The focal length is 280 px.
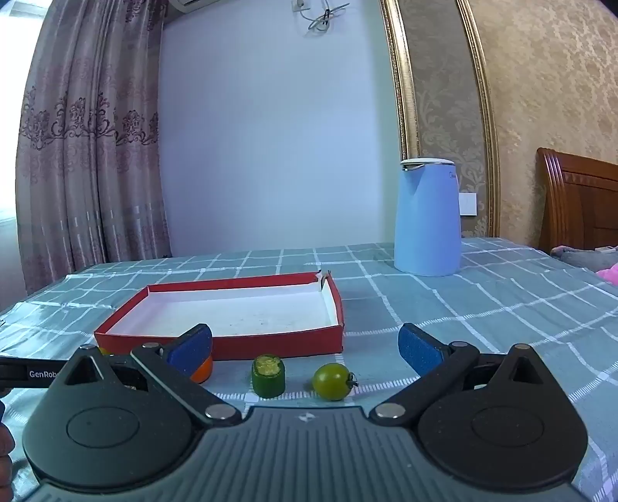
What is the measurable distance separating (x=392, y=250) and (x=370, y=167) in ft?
1.774

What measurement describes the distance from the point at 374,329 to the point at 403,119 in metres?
0.899

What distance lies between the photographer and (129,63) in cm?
103.0

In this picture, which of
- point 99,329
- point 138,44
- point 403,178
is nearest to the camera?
point 99,329

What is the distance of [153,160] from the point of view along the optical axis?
1318 mm

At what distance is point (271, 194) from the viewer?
1263 millimetres

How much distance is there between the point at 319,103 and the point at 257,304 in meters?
1.010

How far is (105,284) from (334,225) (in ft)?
3.011

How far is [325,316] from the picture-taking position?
389 millimetres

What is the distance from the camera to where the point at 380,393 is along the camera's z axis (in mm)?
232

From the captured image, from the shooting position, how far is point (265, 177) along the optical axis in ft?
4.101

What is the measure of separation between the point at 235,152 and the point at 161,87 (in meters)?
0.644

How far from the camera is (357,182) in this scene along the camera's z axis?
3.817 feet

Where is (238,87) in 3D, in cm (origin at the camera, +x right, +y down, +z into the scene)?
(-31.6, -80.3, 117.2)

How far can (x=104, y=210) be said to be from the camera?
101.5 centimetres

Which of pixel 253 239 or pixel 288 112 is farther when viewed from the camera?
pixel 253 239

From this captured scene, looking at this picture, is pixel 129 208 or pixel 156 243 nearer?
pixel 129 208

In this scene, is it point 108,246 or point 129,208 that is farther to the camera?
point 129,208

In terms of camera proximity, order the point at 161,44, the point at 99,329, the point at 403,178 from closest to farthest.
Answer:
the point at 99,329 → the point at 403,178 → the point at 161,44

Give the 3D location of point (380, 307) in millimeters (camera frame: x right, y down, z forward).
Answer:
(109, 73, 408)

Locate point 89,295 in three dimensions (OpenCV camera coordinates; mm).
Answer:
(-472, 85, 499)

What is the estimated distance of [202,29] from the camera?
1119mm

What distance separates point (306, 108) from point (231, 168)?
44.1 cm
